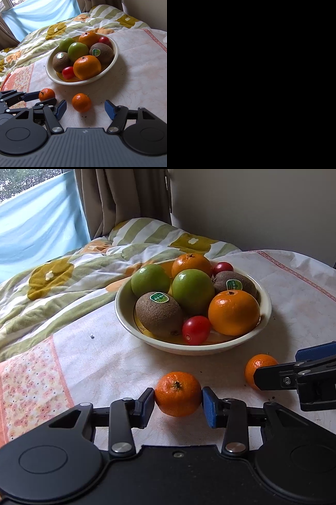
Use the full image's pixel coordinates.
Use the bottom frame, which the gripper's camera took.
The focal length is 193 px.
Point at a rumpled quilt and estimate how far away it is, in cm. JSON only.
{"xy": [60, 278], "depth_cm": 66.6}
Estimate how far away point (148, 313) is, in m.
0.20
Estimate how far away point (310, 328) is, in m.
0.24
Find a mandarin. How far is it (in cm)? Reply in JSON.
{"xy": [178, 393], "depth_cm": 14.0}
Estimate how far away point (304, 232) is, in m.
0.61
